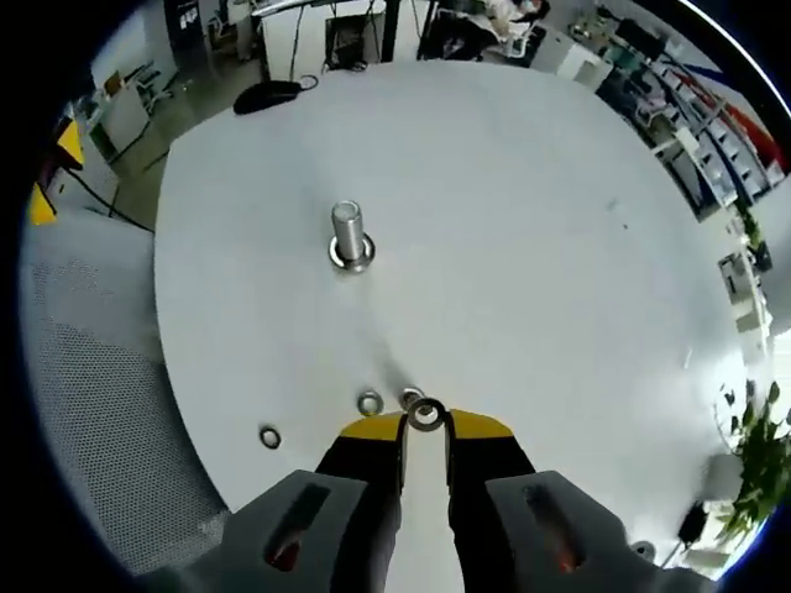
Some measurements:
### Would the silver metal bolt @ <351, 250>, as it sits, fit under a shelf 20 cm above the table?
yes

